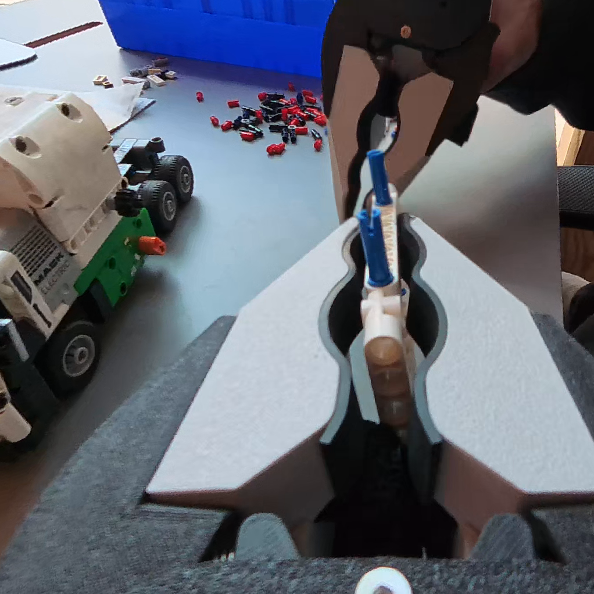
how much farther pixel <269, 28> is than pixel <149, 310> (mm) ... 215
pixel <303, 351> to pixel <46, 62> straight line (mm) ... 595
Euclidean pixel <453, 240>–pixel <269, 28> (mm) ... 333
